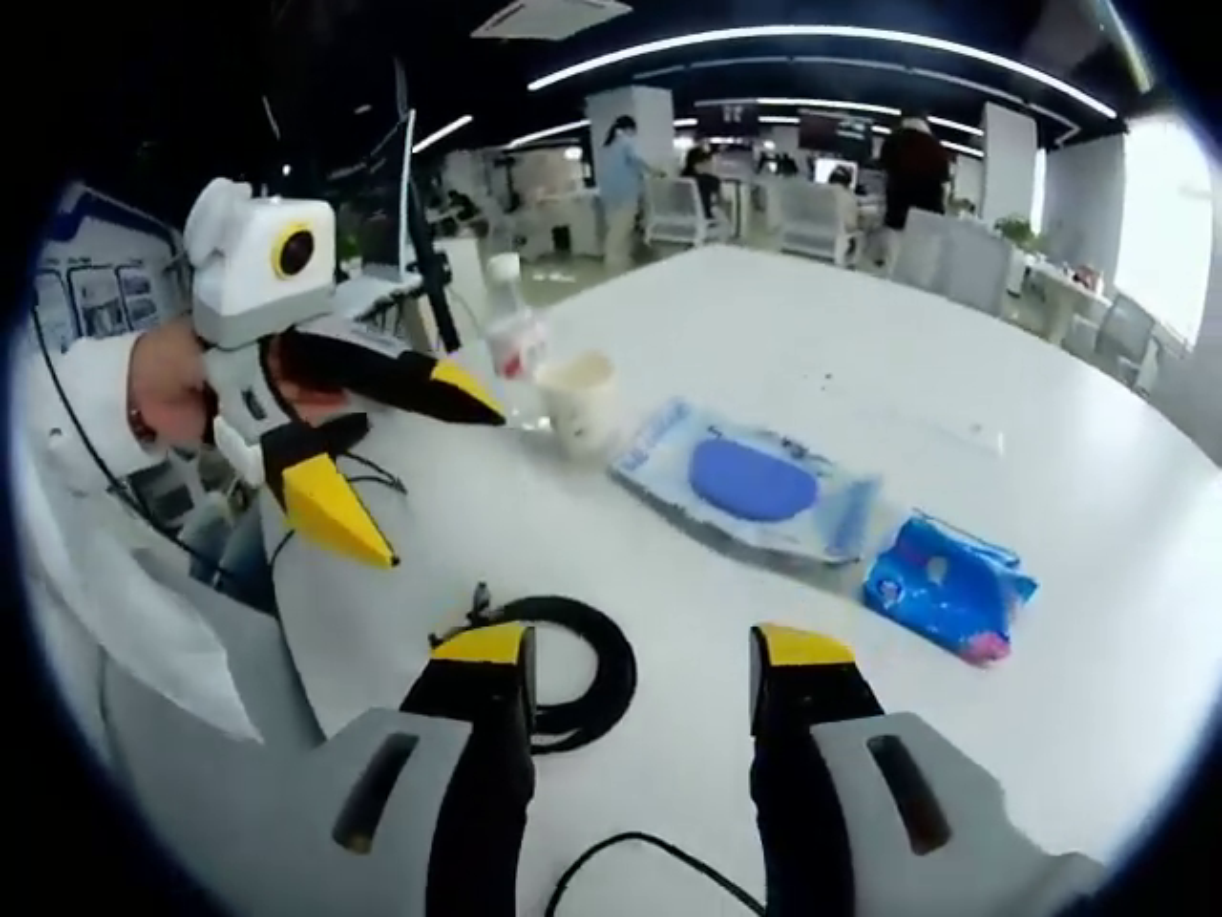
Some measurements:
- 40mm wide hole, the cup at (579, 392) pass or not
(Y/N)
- N.
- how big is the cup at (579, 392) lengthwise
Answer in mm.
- 89mm.
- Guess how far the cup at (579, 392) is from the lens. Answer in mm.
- 313mm.
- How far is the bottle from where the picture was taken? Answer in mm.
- 340mm.
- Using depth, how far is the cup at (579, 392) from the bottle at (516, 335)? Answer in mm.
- 88mm.
